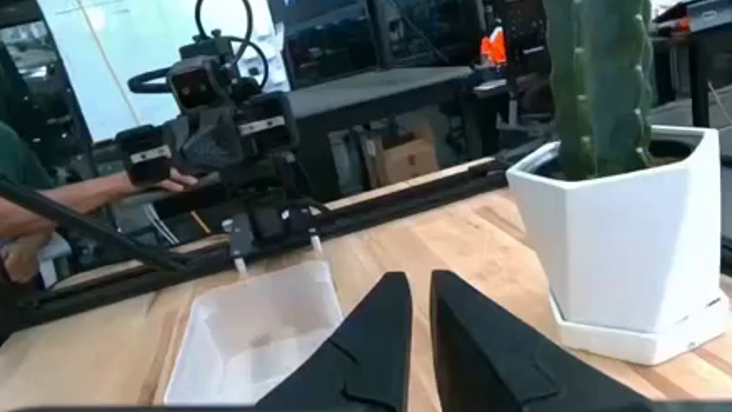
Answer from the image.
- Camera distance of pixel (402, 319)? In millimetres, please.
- 80mm
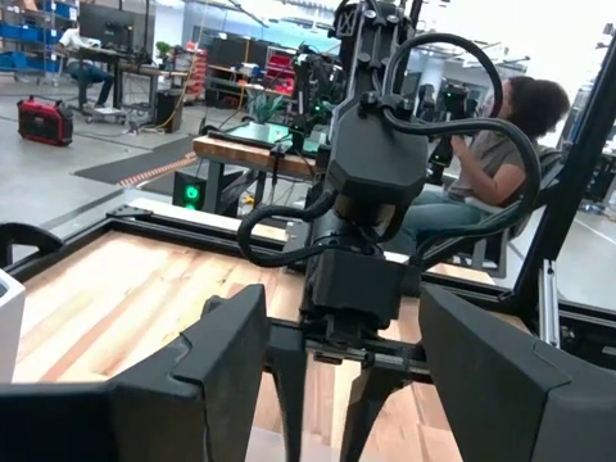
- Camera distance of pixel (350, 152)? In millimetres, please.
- 250mm
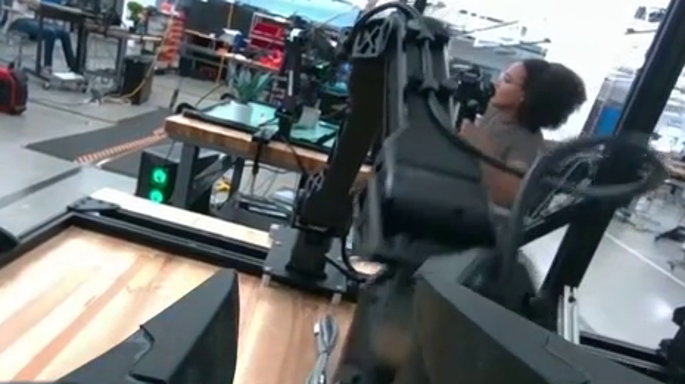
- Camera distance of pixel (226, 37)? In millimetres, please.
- 4792mm
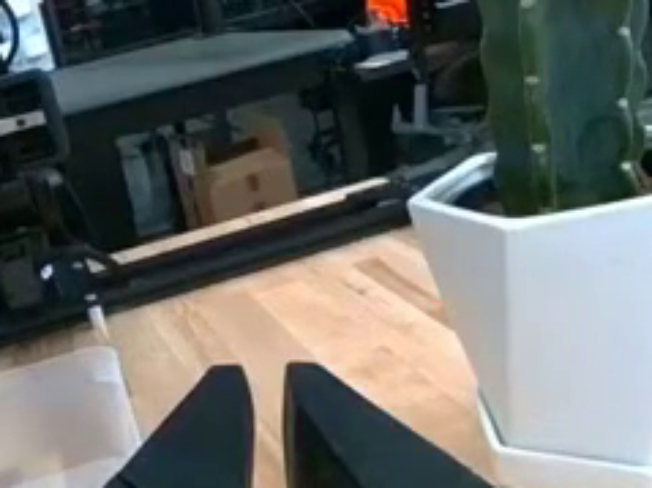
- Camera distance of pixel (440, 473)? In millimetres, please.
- 77mm
